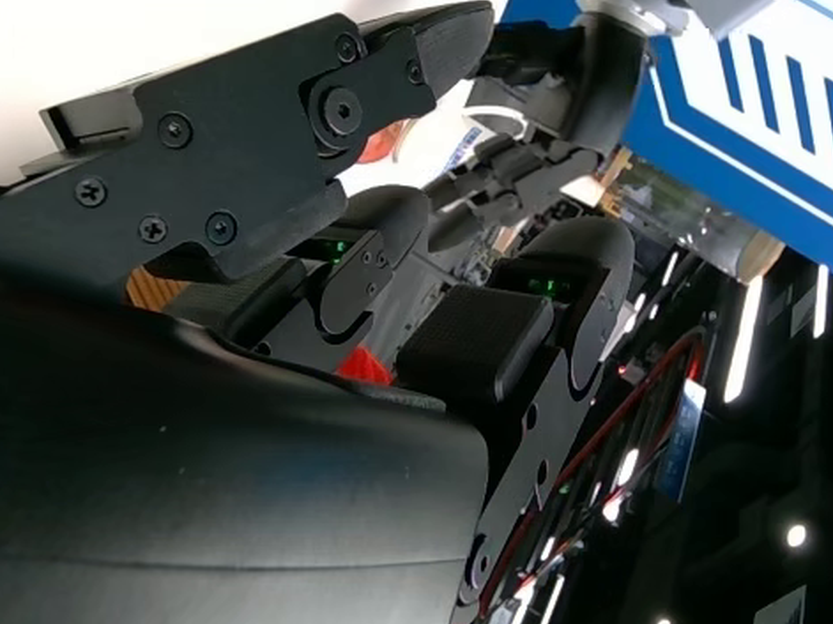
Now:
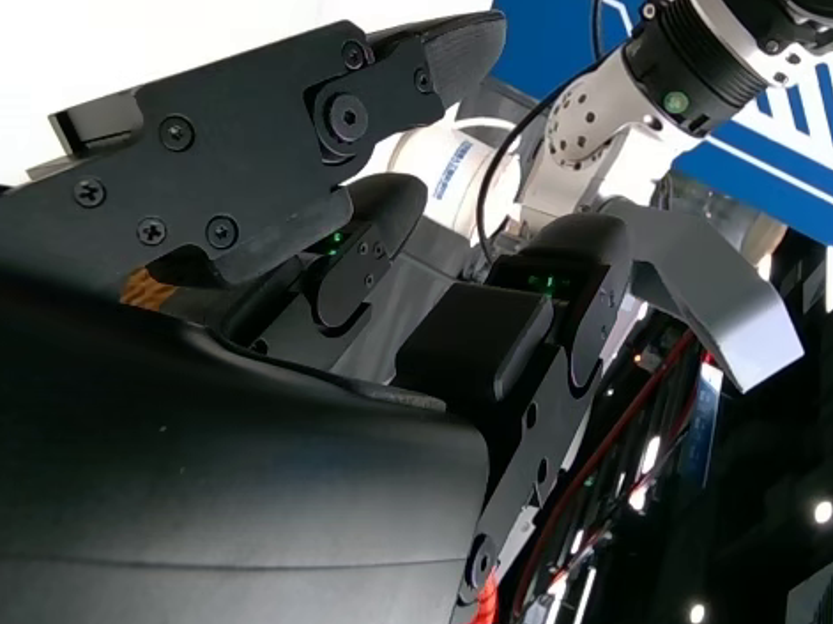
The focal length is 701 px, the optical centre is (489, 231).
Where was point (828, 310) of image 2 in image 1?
[815, 335]
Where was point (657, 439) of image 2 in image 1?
[635, 452]
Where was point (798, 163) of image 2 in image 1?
[801, 182]
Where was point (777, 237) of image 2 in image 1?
[773, 257]
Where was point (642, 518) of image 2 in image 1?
[615, 530]
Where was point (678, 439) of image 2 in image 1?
[656, 453]
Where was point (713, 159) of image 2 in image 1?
[715, 172]
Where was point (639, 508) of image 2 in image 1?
[612, 519]
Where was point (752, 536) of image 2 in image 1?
[723, 555]
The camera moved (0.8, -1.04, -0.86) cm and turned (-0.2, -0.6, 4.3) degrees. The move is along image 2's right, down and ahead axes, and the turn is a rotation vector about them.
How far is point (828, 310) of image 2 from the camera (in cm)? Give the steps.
In image 1: (815, 335)
Lens distortion: small
With the camera's turn undone = (815, 335) rotated by (0.2, 0.6, -4.3) degrees = (831, 308)
Shift in x = 831 - 828 = 3 px, too small to triangulate
Depth ≈ 374.4 cm
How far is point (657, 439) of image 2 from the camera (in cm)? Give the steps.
In image 1: (635, 452)
Lens distortion: small
With the camera's turn undone = (635, 452) rotated by (0.2, 0.6, -4.3) degrees = (659, 438)
Shift in x = 659 - 657 = 2 px, too small to triangulate
Depth ≈ 444.1 cm
